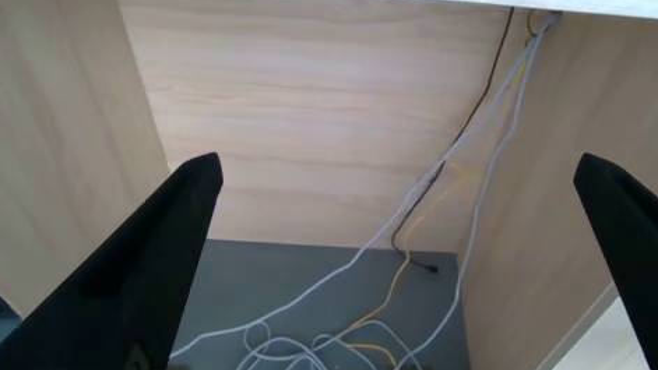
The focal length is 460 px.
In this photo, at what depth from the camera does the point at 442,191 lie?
1.171 meters

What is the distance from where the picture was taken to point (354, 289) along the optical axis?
1281 millimetres

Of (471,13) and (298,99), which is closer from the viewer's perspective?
(471,13)

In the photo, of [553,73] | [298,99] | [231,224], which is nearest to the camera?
[553,73]

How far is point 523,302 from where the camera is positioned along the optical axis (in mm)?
856

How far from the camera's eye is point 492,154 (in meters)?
1.057

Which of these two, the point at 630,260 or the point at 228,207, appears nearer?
the point at 630,260

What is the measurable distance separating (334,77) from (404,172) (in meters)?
0.311

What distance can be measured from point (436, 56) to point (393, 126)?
194mm

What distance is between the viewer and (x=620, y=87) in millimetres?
593

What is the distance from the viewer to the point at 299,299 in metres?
1.270

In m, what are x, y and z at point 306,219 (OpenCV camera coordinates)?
(-0.056, 0.098, 1.301)

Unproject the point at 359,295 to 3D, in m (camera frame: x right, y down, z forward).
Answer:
(0.089, 0.303, 1.272)

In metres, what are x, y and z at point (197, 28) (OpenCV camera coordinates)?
(-0.246, -0.297, 0.912)

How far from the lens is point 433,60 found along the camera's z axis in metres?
0.913

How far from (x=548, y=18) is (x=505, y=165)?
0.312m

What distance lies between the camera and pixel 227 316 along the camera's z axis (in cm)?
124.9

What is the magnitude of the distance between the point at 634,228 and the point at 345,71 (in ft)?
2.851

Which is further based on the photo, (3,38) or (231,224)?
(231,224)

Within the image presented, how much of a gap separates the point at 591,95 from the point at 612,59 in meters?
0.063

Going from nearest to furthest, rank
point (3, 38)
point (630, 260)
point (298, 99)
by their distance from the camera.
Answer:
1. point (630, 260)
2. point (3, 38)
3. point (298, 99)

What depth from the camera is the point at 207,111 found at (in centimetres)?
104.9

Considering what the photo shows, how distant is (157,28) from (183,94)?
0.148m
